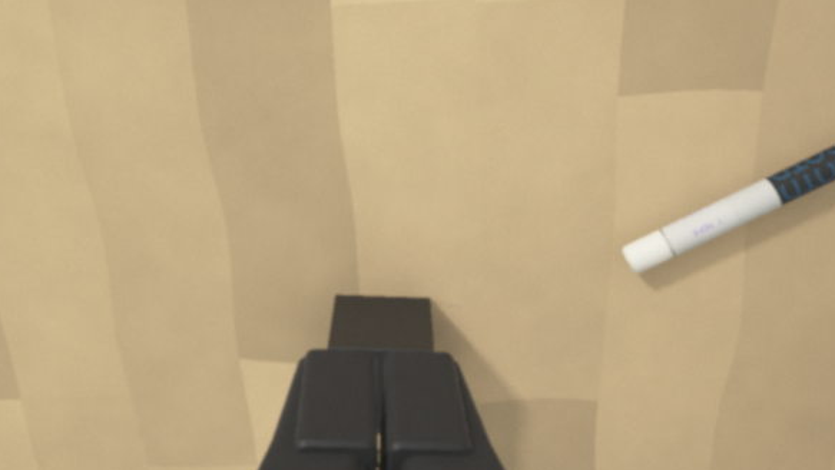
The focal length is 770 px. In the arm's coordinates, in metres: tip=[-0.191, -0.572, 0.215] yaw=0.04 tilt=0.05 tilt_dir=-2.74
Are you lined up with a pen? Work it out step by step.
Pen: at (801, 178)
Going straight down, the gripper lands at: (387, 129)
Offset right in the image ≈ 0.122 m
Offset up in the image ≈ -0.007 m
Image right, in the arm's axes = (cos(yaw), sin(yaw)) = (cos(0.04), sin(0.04)) = (0.999, 0.040)
Image up, in the arm's axes = (-sin(yaw), cos(yaw)) = (-0.040, 0.999)
Move = offset right × image right + offset up × image up = 0.122 × (0.999, 0.040) + (-0.007) × (-0.040, 0.999) = (0.122, -0.002) m
Goal = tip + move = (-0.191, -0.572) + (0.122, -0.002) = (-0.069, -0.574) m
Length of the move = √(0.122² + (-0.002)²) = 0.122 m
Lined up (within 0.02 m)? 0.122 ≥ 0.02, so no
